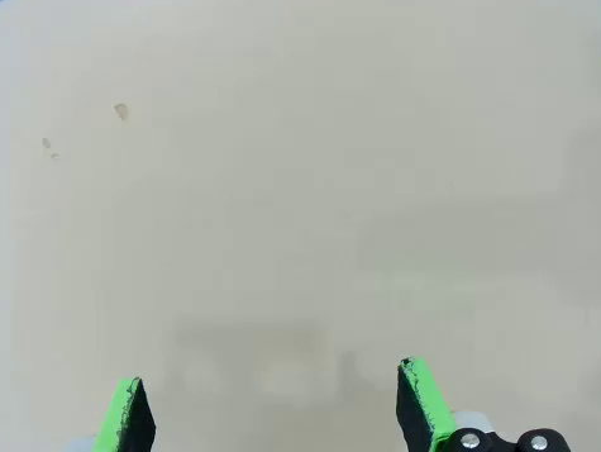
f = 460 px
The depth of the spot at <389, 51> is 10.7 inches.
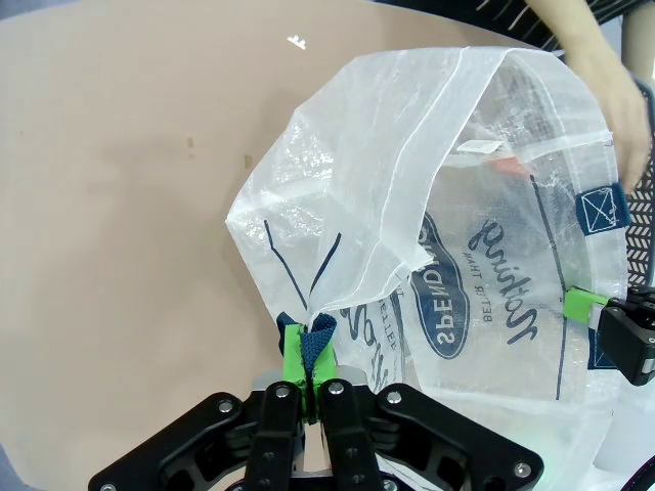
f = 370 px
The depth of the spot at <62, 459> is 12.5 inches.
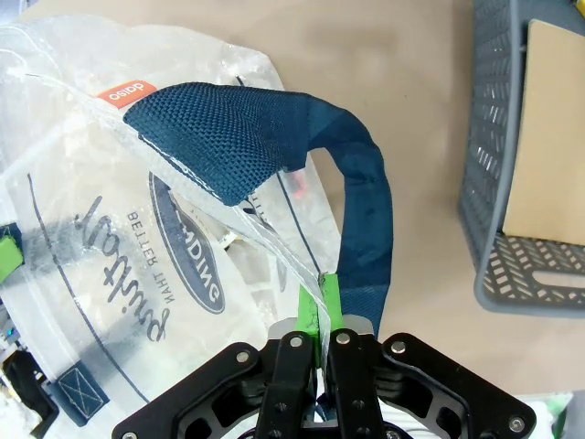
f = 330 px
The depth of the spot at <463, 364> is 13.1 inches.
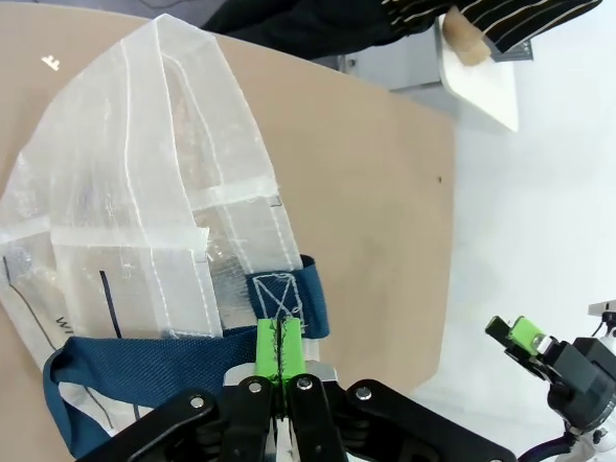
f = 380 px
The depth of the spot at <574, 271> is 40.5 inches.
